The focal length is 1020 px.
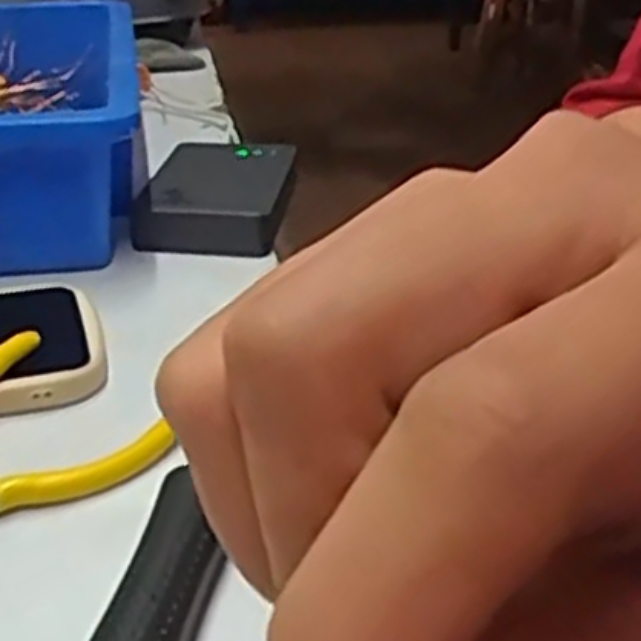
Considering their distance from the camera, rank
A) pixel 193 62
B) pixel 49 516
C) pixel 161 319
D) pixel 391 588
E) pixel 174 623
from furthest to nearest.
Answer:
pixel 193 62, pixel 161 319, pixel 49 516, pixel 174 623, pixel 391 588

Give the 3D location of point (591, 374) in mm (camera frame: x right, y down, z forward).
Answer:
(24, 5, 96)

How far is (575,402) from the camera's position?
9.4 cm

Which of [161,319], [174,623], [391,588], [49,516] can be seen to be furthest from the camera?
[161,319]

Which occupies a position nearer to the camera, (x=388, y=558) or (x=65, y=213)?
(x=388, y=558)

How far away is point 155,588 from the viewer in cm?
26.1

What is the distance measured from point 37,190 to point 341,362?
35.5 centimetres

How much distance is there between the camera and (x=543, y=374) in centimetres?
9.5

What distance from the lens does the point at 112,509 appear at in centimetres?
31.0

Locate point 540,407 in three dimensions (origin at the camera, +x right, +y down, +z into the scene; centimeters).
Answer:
(1.9, 0.7, 9.3)

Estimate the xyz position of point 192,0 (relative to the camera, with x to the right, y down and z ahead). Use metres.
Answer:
(-0.133, -0.336, 1.041)

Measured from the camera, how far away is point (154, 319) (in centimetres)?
43.3

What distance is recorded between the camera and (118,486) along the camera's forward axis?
1.050 ft

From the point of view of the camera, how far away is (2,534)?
0.985 ft

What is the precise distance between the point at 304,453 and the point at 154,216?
0.379 m

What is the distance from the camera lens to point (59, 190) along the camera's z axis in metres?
0.434

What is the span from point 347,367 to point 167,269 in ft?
1.217

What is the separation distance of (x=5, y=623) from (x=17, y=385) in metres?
0.099

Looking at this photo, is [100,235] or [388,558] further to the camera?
[100,235]

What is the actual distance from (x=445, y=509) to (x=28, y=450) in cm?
32.7

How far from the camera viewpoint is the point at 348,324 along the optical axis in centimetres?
10.2

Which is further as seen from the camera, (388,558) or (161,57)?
(161,57)

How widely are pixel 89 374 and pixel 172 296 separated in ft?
0.305
